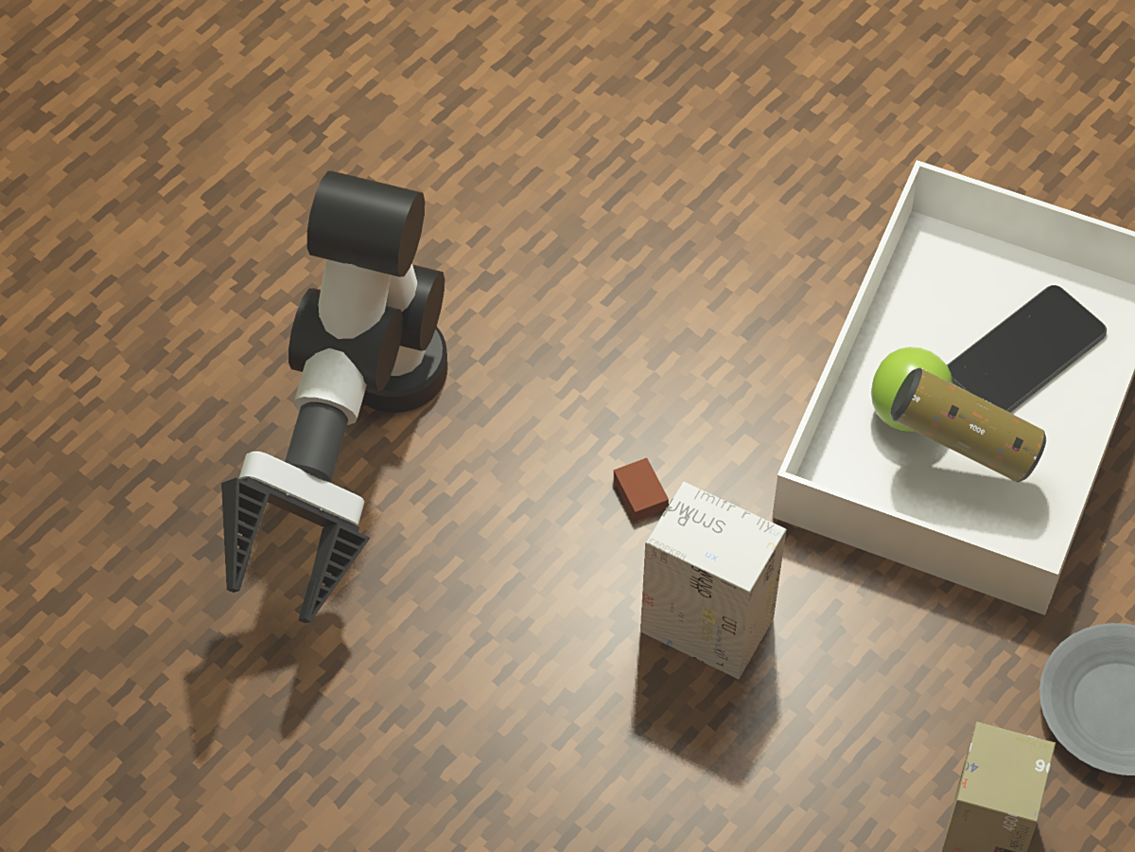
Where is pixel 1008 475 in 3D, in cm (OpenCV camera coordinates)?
(39.6, 4.5, 250.7)

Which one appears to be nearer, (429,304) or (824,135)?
(429,304)

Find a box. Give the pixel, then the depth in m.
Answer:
[999,791], 2.262 m

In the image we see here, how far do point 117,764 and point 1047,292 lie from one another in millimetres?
977

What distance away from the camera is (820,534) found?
8.321 feet

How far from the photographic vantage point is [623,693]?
2.450 meters

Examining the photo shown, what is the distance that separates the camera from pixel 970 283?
268.1 cm

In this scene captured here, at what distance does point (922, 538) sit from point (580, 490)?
12.50 inches

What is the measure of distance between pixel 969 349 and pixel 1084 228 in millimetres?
160

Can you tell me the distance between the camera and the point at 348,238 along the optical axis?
7.666 feet

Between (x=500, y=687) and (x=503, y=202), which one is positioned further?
(x=503, y=202)

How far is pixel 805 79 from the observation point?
2.817 m

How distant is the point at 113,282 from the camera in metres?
2.680

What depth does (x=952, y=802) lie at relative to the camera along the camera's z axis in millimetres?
2397

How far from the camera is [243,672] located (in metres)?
2.459

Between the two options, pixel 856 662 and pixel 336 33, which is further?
pixel 336 33

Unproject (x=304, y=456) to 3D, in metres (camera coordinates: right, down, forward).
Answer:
(-0.225, 0.026, 2.390)

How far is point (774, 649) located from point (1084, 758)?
0.285 m
